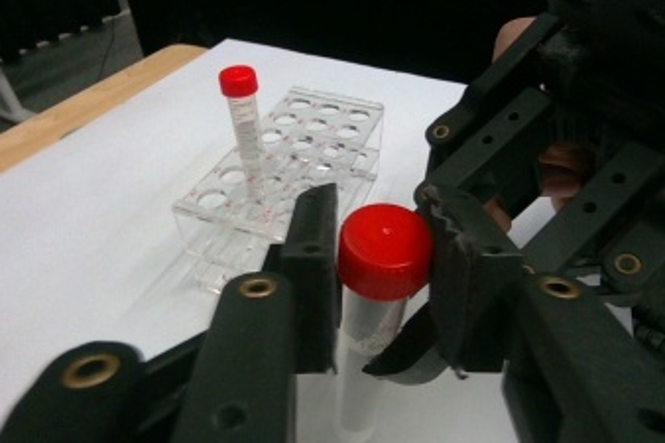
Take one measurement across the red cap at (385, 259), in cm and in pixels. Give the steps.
Physical size ≈ 2.4 cm
Endpoints: (385, 203), (385, 300)
Size in pixels = 300 − 203 = 97 px
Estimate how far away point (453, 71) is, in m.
0.926
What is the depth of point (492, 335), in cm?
7.7
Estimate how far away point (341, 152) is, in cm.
28.7
